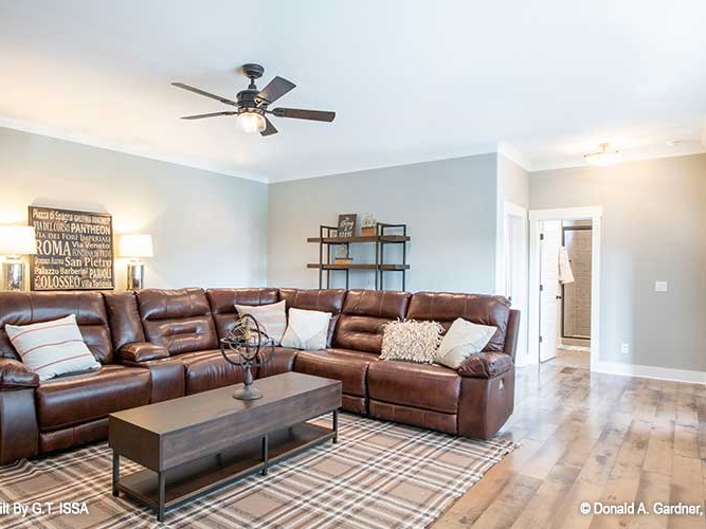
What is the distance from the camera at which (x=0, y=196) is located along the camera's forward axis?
4.54m

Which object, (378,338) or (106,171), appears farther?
(106,171)

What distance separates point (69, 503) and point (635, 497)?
2.98 m

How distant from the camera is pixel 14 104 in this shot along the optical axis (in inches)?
163

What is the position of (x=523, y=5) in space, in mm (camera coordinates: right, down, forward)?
(896, -1364, 2584)

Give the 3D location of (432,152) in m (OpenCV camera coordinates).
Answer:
(0.94, -1.33, 5.81)

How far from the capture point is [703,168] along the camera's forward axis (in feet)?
17.9

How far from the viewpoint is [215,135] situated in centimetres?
518

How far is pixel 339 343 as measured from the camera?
4693 mm

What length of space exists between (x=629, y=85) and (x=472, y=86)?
45.9 inches

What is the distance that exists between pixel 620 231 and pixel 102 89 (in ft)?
18.7

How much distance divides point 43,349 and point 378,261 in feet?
12.5

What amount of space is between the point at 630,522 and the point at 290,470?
1.79m

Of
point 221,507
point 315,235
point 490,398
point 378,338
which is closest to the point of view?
point 221,507

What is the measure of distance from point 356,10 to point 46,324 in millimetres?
2942

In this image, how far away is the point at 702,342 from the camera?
17.8 feet

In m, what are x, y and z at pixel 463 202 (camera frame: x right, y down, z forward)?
(1.28, -0.72, 5.67)

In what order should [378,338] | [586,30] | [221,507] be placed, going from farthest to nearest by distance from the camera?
[378,338], [586,30], [221,507]

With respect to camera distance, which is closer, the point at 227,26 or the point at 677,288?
the point at 227,26

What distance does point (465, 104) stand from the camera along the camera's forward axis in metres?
4.14

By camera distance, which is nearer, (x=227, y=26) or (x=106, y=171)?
(x=227, y=26)

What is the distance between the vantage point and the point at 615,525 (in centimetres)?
237

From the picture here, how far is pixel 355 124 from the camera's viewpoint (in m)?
4.78
